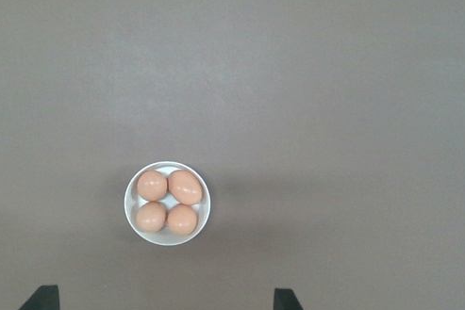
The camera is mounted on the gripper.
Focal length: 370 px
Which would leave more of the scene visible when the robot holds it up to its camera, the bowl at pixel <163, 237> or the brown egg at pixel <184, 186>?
The brown egg
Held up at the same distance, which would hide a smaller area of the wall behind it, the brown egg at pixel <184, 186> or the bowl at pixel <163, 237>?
The brown egg
